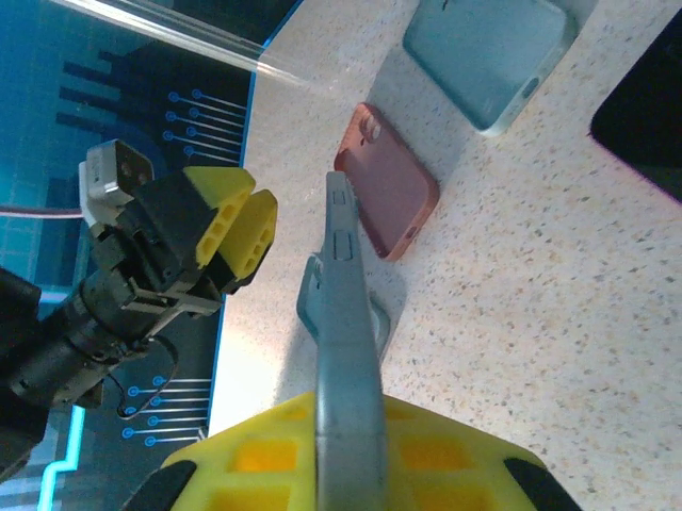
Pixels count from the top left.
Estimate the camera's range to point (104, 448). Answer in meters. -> approx. 0.715 m
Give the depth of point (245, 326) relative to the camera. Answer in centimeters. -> approx. 63.3 cm
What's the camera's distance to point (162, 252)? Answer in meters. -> approx. 0.245 m
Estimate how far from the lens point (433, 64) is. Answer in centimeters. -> approx. 31.2 cm
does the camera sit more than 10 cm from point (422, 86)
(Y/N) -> Y
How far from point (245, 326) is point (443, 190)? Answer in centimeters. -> approx. 43.4 cm
